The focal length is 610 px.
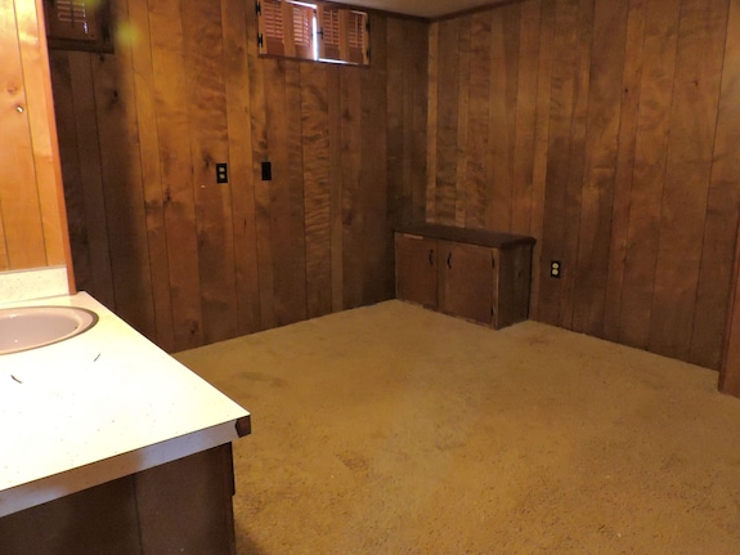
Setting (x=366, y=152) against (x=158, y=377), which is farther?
(x=366, y=152)

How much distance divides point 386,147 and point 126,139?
1782mm

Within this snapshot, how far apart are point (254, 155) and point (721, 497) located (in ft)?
9.46

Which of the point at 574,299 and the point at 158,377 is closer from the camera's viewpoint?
the point at 158,377

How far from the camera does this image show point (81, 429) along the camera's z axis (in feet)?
3.29

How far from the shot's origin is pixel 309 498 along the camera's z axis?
6.93 ft

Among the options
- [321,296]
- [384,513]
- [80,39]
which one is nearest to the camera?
[384,513]

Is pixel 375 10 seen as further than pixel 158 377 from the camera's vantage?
Yes

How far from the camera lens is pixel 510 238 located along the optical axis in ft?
12.9

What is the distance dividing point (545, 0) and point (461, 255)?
1618 mm

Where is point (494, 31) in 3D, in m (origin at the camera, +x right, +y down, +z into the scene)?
(0.81, -1.59, 3.96)

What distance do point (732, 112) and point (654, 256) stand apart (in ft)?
2.69

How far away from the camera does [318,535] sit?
1.92 meters

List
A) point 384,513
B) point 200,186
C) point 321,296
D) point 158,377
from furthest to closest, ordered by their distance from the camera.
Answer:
point 321,296
point 200,186
point 384,513
point 158,377

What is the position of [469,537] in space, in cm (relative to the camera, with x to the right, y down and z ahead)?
(31, 81, 190)

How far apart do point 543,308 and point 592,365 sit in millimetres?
767

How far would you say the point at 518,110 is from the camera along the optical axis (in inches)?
154

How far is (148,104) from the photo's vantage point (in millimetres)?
3259

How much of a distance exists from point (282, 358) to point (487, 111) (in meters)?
2.13

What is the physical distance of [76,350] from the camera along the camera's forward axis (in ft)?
4.48

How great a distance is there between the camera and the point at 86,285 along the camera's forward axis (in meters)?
3.23

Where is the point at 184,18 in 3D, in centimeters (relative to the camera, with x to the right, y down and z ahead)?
(-100, -139, 329)

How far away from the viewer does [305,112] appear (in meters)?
3.84
